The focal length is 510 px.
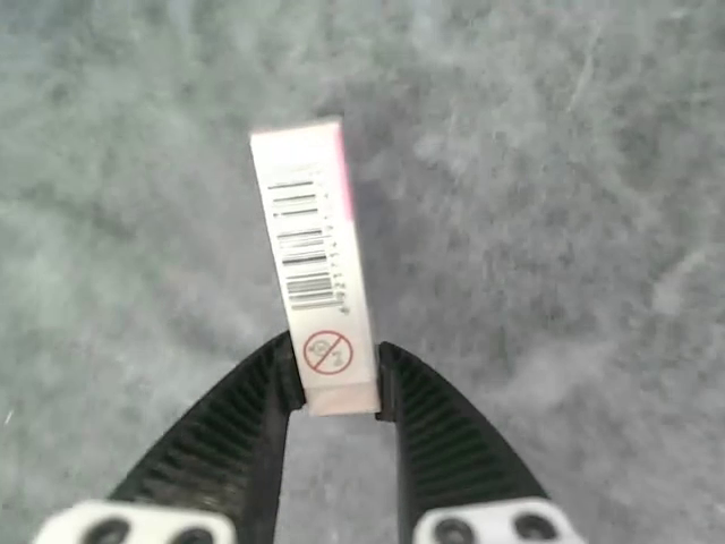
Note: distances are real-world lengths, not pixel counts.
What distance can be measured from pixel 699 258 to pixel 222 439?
0.423 ft

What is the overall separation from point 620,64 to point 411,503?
10.8cm

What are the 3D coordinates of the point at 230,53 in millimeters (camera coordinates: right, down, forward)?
(-33, -50, 118)

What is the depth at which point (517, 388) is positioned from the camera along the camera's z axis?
0.497ft

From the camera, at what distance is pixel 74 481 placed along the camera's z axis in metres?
0.160

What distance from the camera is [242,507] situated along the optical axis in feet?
0.264

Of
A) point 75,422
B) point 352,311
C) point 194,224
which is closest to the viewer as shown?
point 352,311

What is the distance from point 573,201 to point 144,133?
109 mm

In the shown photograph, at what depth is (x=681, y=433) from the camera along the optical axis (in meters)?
0.159

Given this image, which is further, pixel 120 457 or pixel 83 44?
pixel 120 457

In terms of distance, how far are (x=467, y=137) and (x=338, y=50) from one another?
37 millimetres

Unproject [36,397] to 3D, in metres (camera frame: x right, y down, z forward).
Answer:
(-0.098, 0.036, 0.150)

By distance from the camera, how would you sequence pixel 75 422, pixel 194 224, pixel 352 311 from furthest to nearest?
1. pixel 75 422
2. pixel 194 224
3. pixel 352 311

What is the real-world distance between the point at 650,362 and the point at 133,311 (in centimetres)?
14.8

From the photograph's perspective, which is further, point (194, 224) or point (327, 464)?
point (327, 464)

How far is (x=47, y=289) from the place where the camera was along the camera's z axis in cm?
13.8

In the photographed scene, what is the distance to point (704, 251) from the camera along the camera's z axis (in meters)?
0.138

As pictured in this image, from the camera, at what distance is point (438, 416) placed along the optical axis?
0.104 m

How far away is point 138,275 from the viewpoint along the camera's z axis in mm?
137

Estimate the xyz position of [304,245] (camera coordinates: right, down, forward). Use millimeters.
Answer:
(-14, -6, 105)

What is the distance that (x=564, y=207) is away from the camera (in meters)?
0.133

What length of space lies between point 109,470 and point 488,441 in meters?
0.125
